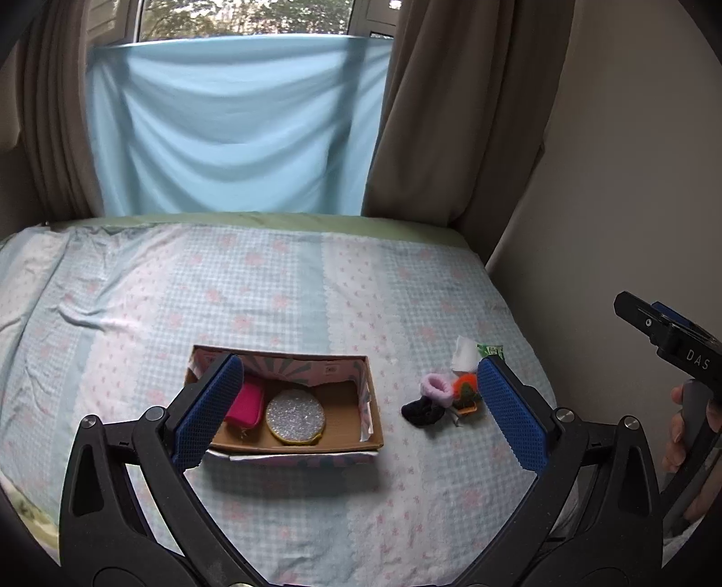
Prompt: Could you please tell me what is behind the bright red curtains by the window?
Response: The curtains by the window are actually greyish brown, not bright red, and a wall and part of the window are behind them.

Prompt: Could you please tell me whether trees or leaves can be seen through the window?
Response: Yes, they can.

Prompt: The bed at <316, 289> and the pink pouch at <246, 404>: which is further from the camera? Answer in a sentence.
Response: Of the bed at <316, 289> and the pink pouch at <246, 404>, the more remote from the camera is the bed.

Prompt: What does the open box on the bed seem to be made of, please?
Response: It seems to be made of cardboard.

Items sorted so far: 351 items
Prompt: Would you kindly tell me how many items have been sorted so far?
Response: So far, 351 items have been sorted.

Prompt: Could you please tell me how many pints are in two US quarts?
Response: Four US pints.

